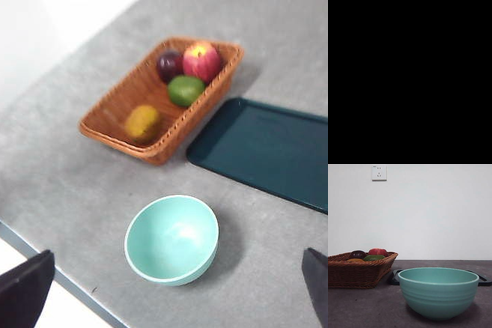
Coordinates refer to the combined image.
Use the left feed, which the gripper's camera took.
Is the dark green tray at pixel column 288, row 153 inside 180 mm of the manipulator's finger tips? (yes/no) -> No.
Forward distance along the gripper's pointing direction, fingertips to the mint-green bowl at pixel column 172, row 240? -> Approximately 294 mm.
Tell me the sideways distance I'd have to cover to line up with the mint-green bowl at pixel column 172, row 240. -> 8 mm left.
